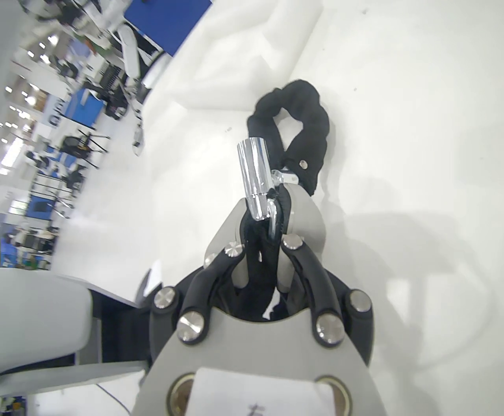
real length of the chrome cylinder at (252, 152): 5 cm
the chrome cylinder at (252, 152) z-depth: 11 cm
